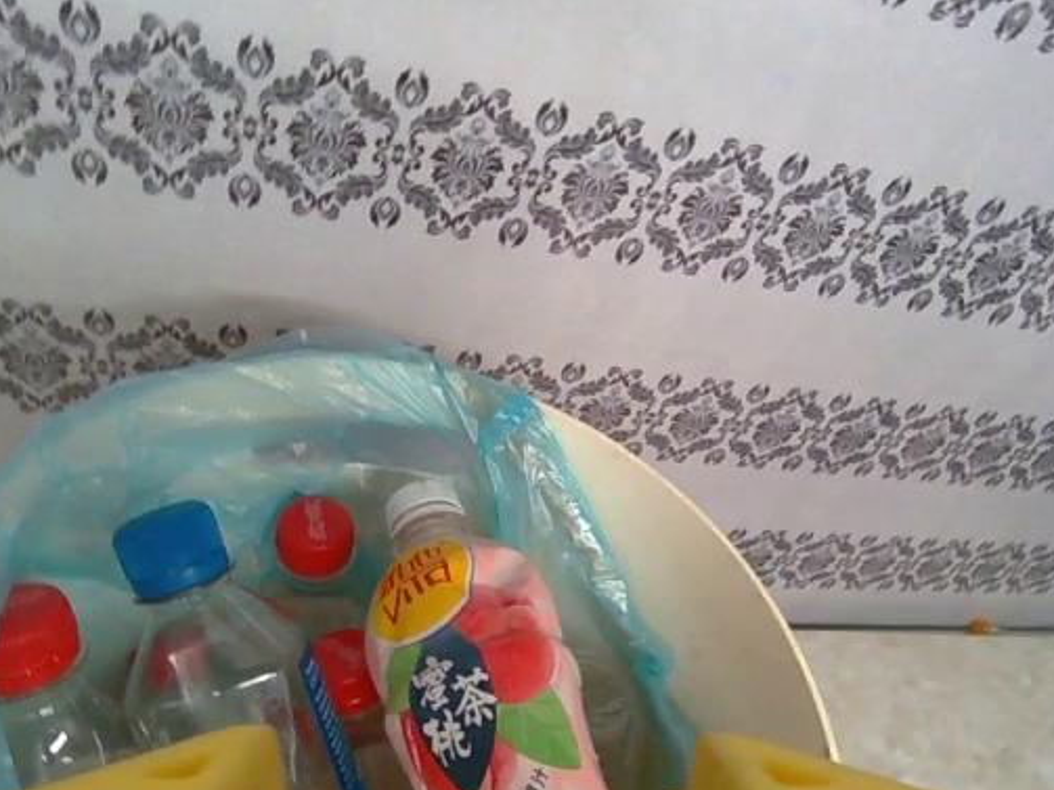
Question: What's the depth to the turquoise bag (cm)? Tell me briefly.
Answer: The camera is 24.0 cm from the turquoise bag.

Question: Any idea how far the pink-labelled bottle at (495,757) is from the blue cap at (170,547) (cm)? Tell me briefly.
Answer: It comes to 11.3 cm.

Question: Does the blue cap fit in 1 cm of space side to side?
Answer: no

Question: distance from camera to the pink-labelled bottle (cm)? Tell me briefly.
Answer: 23.0 cm.

